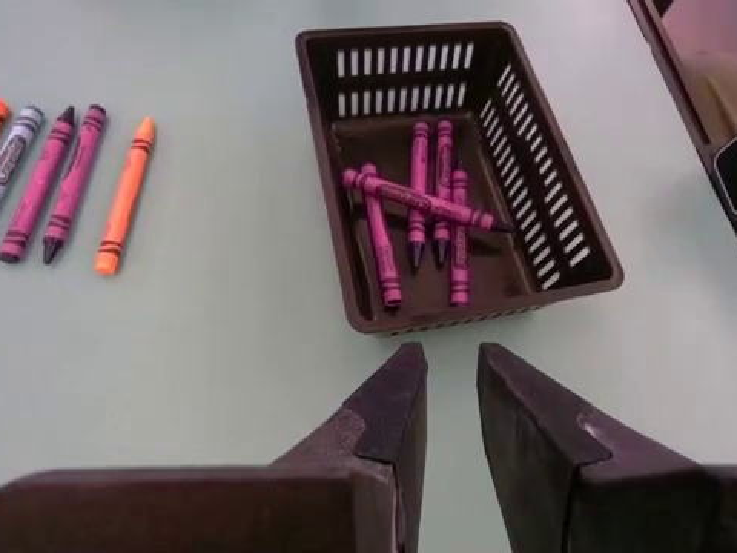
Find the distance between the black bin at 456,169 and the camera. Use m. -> about 0.272 m
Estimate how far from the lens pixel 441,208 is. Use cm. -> about 24.9 cm
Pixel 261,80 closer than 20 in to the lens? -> yes
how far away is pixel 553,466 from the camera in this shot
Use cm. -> about 6.2 cm
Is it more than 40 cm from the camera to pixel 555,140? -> no
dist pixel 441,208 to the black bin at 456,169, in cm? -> about 3.5 cm
